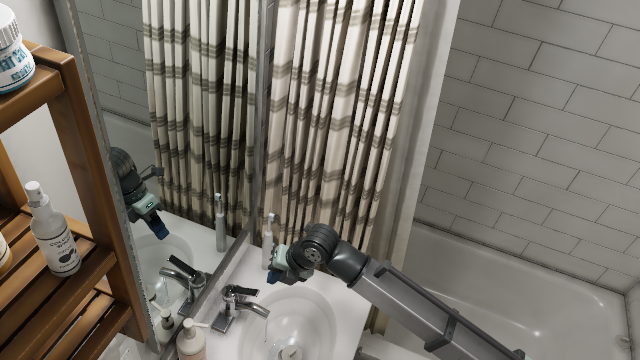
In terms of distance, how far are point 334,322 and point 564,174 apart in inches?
44.35

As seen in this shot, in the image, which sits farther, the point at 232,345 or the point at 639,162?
the point at 639,162

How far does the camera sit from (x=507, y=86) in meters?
1.695

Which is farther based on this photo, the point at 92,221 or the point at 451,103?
the point at 451,103

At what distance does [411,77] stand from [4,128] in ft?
2.932

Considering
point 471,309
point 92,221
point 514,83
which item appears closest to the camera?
point 92,221

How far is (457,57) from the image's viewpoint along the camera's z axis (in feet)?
5.551

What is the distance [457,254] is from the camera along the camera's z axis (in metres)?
2.235

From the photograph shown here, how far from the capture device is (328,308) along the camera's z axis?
4.443ft

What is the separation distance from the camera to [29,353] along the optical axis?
41.6 centimetres

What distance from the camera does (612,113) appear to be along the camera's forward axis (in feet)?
5.327

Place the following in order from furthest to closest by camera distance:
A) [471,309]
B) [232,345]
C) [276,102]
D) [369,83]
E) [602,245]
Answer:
1. [471,309]
2. [602,245]
3. [232,345]
4. [276,102]
5. [369,83]

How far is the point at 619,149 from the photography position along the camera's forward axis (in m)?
1.696

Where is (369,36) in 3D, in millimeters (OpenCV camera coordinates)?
(99, -288, 951)

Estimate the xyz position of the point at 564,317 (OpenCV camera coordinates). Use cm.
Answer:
(112.6, 63.3, 217.9)

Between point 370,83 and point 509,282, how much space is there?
1565 millimetres

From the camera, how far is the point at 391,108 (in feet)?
3.569

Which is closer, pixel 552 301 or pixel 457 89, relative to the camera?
pixel 457 89

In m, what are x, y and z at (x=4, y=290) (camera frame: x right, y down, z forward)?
(-0.298, 0.104, 0.447)

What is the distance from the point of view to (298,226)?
4.477ft

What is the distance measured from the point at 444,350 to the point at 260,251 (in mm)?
662

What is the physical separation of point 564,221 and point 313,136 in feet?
4.493

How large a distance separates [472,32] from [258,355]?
4.093 ft
